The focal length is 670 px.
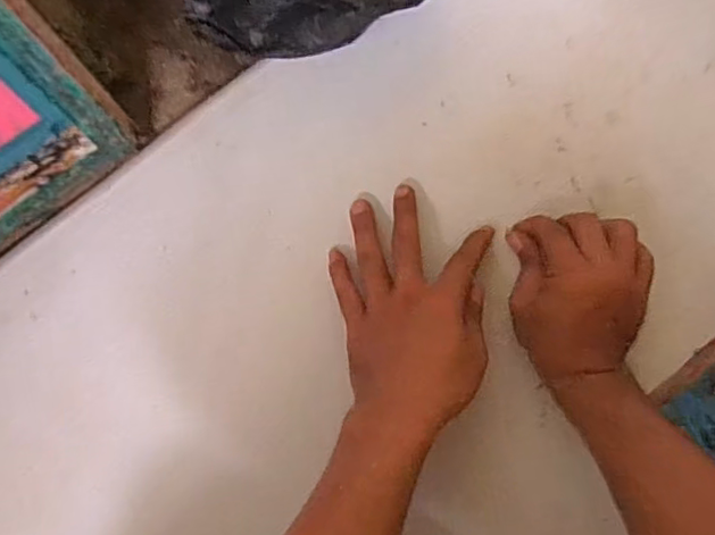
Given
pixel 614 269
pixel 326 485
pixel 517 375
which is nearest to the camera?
pixel 326 485

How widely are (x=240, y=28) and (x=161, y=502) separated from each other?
36.1cm

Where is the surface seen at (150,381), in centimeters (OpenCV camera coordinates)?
(-14.9, 8.1, 50.1)

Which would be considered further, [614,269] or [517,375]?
[517,375]

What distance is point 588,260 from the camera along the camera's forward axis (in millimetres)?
473

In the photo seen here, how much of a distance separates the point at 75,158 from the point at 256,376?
8.23 inches

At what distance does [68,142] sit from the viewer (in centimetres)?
51.6

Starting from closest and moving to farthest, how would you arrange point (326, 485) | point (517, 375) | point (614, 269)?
point (326, 485)
point (614, 269)
point (517, 375)

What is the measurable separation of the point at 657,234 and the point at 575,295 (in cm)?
10.8

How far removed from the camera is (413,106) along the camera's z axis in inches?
20.72

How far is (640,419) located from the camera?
17.46 inches

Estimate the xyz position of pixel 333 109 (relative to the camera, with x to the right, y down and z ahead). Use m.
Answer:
(-0.018, -0.125, 0.524)

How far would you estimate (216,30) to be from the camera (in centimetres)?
53.6

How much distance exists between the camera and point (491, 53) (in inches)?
20.80

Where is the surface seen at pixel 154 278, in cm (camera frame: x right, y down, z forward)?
(-15.0, 0.7, 50.9)

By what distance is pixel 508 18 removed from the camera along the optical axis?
20.78 inches

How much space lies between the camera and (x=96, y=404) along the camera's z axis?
502 millimetres

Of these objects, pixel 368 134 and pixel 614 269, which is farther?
pixel 368 134

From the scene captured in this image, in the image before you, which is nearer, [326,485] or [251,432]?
[326,485]

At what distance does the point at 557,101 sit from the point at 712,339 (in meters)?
0.220

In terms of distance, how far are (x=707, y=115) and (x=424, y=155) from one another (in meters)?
0.239

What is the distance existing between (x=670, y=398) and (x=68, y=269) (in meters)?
0.454

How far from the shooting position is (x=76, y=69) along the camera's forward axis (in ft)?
1.468
